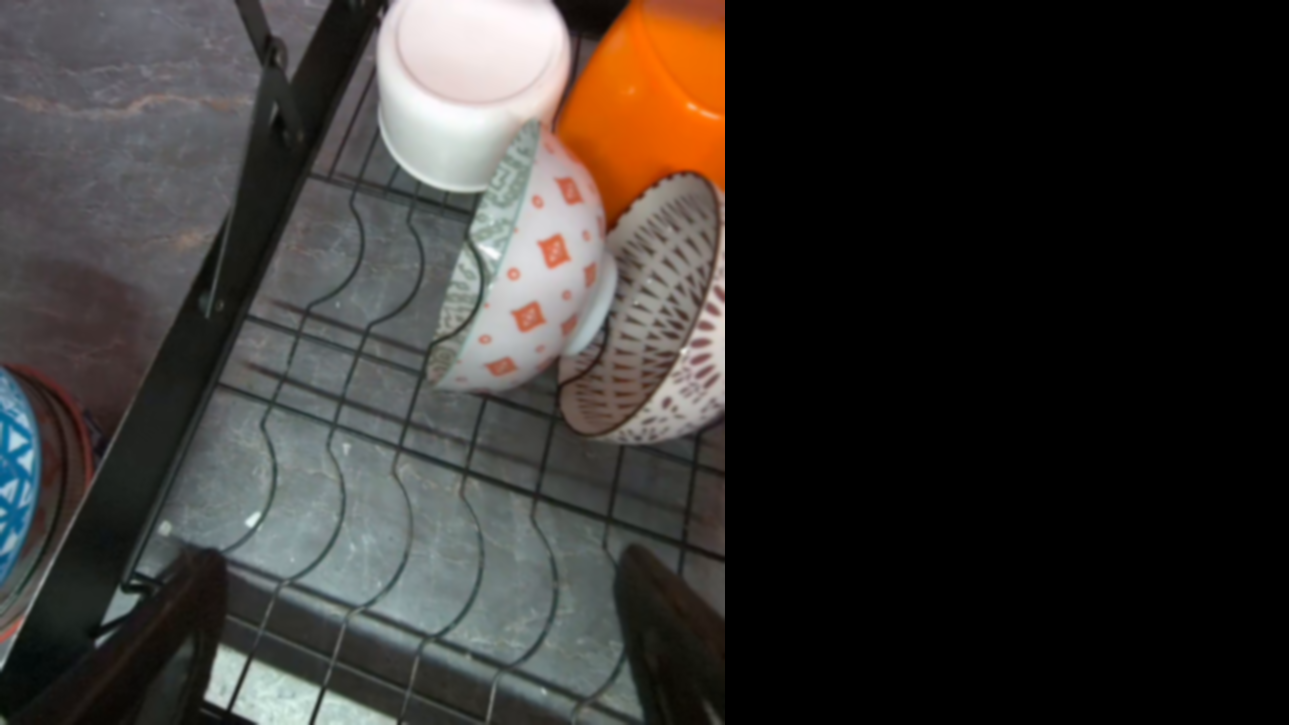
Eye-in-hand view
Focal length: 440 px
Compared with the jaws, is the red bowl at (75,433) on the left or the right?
Left.

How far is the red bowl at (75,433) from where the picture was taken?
0.190 metres.

